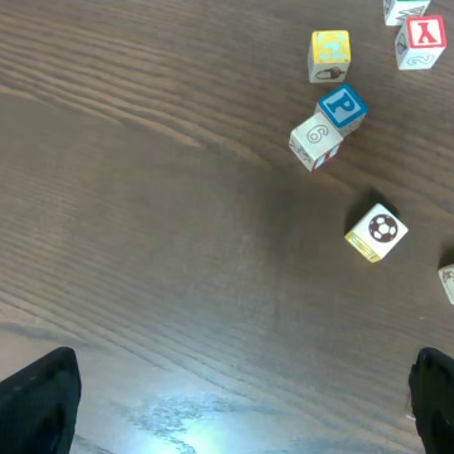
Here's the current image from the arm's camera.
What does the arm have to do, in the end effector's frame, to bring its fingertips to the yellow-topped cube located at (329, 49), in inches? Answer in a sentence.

It's 2.9 inches right, 2.2 inches up and 11.6 inches forward.

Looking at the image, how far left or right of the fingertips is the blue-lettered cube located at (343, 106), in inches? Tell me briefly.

Something like 3.2 inches right.

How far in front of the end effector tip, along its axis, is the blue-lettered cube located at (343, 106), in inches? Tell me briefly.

Roughly 10.4 inches.

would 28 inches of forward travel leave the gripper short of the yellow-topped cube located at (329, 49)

Nope

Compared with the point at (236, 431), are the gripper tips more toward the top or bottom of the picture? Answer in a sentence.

The gripper tips are closer to the top edge than the point at (236, 431).

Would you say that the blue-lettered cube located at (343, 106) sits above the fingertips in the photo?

Yep.

